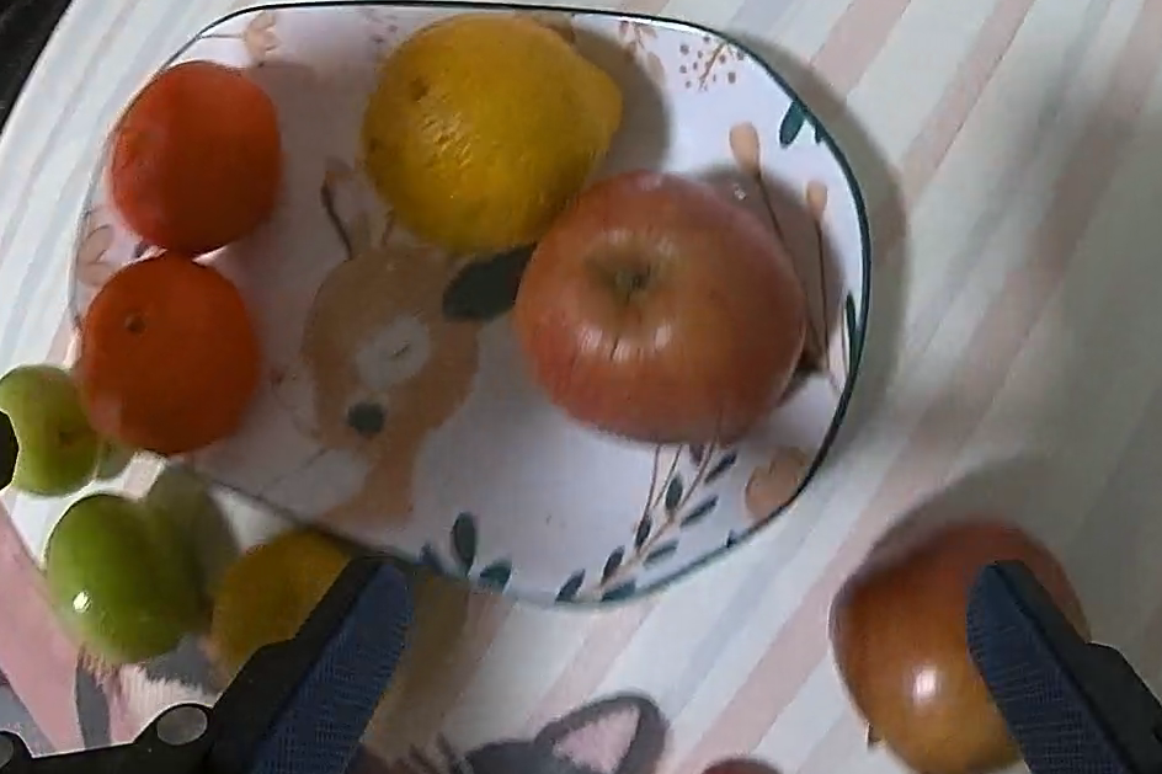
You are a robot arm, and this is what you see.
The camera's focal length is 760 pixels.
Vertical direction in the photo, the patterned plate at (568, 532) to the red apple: up.
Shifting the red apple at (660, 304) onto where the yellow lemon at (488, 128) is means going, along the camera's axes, 39 millimeters left, 41 millimeters up and 16 millimeters forward.
